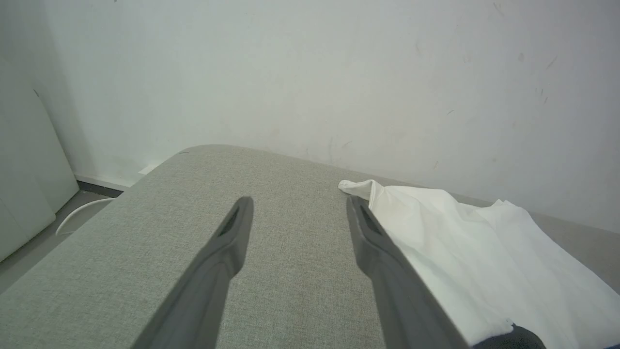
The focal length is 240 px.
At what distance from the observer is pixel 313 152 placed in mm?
623

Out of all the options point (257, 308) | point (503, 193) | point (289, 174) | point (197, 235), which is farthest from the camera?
point (503, 193)

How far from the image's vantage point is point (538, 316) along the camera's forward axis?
22.5 cm

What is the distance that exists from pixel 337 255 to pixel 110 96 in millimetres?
718

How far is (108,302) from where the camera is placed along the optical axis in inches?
7.80

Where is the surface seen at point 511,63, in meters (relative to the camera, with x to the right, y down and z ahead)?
(0.399, -0.206, 0.449)

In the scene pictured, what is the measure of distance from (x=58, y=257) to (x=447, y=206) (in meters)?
0.467

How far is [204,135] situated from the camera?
0.644 meters

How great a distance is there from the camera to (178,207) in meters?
0.303

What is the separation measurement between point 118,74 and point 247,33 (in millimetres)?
360

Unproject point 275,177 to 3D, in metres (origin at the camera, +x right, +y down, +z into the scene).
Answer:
(-0.052, 0.015, 0.389)

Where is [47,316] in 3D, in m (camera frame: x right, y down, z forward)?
(-0.216, 0.122, 0.182)

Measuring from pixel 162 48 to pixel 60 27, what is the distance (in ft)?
0.868

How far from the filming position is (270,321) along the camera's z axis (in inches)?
7.93

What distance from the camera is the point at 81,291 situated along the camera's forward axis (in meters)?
0.203

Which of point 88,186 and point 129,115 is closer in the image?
point 129,115

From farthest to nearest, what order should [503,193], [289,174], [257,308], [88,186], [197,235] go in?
1. [88,186]
2. [503,193]
3. [289,174]
4. [197,235]
5. [257,308]

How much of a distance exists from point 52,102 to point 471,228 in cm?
104.0

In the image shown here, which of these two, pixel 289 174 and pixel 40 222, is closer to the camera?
pixel 289 174

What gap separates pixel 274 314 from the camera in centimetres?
20.6

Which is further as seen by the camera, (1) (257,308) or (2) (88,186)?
(2) (88,186)

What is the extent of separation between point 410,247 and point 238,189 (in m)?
0.239

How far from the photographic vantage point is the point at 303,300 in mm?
217
